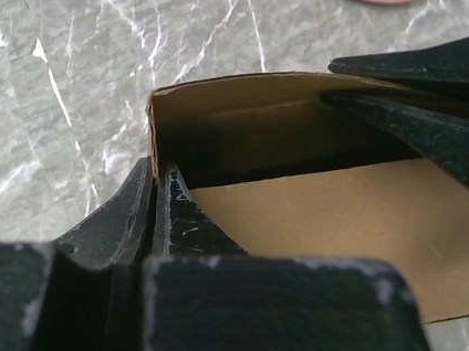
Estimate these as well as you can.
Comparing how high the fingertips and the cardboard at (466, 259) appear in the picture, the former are higher.
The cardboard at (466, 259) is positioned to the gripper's right.
